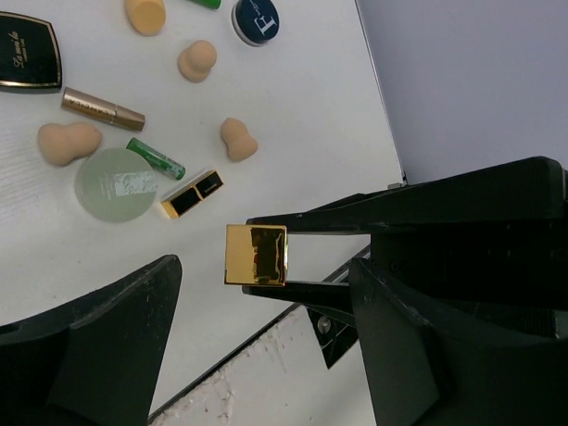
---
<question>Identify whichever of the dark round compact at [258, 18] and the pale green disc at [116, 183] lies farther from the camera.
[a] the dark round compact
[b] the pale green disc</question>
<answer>a</answer>
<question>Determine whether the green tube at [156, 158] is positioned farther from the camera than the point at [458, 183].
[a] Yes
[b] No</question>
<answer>a</answer>
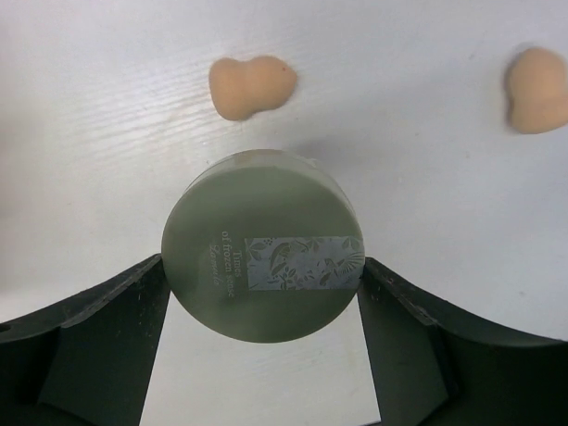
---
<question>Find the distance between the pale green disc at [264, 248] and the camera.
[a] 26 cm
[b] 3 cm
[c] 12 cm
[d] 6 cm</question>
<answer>c</answer>
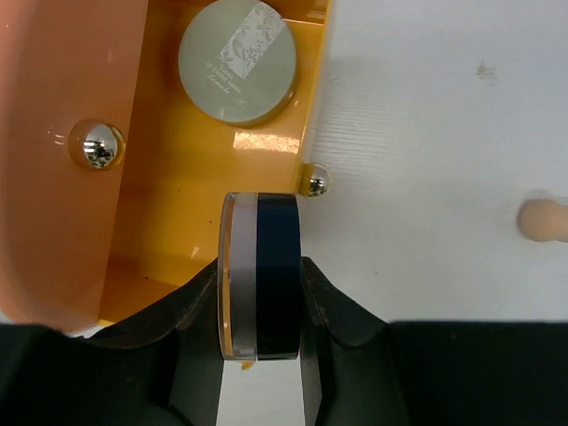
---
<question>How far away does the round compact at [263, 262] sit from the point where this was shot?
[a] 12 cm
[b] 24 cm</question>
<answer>a</answer>
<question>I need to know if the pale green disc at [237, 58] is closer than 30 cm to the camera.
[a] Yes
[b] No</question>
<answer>a</answer>
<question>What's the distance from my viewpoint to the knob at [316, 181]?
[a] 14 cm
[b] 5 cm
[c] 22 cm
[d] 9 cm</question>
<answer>c</answer>
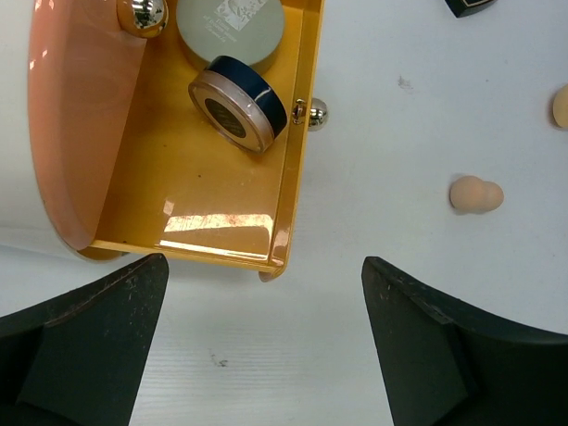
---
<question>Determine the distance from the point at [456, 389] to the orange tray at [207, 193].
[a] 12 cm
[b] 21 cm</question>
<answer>b</answer>
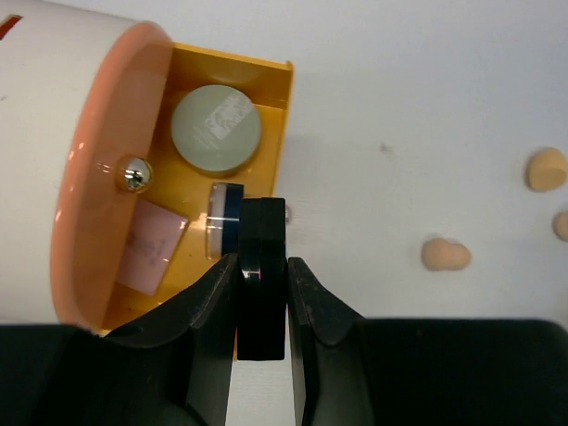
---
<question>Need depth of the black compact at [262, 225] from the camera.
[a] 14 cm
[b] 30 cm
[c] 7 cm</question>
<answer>a</answer>
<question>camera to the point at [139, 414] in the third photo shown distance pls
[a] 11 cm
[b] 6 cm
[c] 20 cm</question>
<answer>b</answer>
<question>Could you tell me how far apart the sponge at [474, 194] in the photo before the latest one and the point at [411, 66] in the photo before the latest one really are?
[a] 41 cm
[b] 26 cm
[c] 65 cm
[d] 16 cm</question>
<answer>d</answer>
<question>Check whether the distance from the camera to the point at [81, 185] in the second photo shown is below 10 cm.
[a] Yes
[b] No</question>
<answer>b</answer>
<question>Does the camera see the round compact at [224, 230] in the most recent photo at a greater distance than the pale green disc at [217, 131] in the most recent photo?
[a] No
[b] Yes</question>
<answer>a</answer>
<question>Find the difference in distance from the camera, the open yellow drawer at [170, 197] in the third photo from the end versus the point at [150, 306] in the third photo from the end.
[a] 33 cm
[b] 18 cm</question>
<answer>b</answer>
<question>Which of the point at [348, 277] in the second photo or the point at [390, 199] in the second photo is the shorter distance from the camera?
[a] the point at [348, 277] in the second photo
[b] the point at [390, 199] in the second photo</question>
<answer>a</answer>
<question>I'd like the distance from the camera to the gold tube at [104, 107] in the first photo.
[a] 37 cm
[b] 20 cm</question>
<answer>a</answer>
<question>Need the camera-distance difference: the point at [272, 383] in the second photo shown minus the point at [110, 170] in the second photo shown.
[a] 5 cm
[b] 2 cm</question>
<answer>a</answer>
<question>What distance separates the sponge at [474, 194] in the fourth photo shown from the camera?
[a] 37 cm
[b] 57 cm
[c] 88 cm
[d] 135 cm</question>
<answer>a</answer>
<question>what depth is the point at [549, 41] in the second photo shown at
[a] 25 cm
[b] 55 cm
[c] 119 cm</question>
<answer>a</answer>
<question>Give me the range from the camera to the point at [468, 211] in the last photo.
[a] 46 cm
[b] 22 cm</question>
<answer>a</answer>
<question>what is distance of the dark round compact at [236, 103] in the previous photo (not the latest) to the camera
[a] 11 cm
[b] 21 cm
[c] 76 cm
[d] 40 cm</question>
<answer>b</answer>
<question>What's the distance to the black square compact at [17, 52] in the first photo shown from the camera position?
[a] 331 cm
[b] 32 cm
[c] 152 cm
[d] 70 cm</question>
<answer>b</answer>
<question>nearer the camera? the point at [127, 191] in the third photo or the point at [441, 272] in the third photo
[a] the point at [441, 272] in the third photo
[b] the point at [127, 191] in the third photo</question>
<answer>b</answer>
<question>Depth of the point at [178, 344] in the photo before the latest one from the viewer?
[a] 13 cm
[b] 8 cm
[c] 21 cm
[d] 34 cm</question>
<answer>d</answer>
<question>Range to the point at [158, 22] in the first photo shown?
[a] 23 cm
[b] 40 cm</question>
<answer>b</answer>
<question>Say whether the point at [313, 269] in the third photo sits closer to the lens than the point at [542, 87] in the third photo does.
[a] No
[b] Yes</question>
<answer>b</answer>
